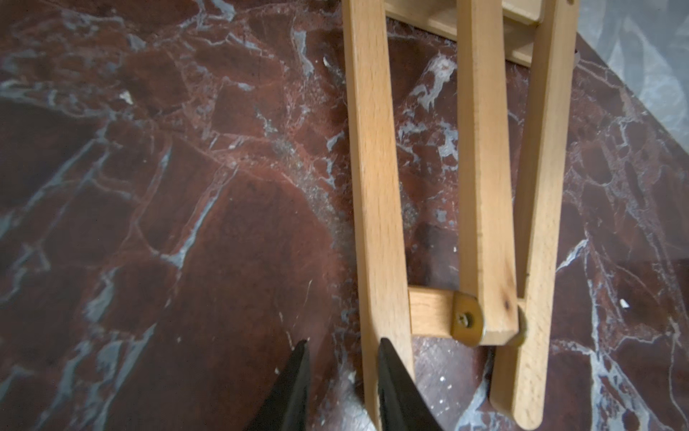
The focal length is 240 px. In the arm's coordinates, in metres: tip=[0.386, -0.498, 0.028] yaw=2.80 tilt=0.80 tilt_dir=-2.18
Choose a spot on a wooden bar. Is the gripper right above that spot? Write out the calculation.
Wooden bar: pixel (384, 297)
Where the gripper would land: (333, 342)
Gap right in the image ≈ 0.014 m
Gap up in the image ≈ 0.019 m
Image right, in the arm's axes = (cos(yaw), sin(yaw)) = (cos(2.80), sin(2.80)) = (-0.942, 0.335)
Image up, in the arm's axes = (-sin(yaw), cos(yaw)) = (-0.335, -0.942)
Move = gap right · image right + gap up · image up = 0.014 · (-0.942, 0.335) + 0.019 · (-0.335, -0.942) = (-0.020, -0.013) m
New position = tip + move = (0.386, -0.498) + (-0.020, -0.013) = (0.366, -0.511) m
Length of the move = √((-0.020)² + (-0.013)²) = 0.024 m
Lined up (within 0.02 m)? 0.024 ≥ 0.02, so no
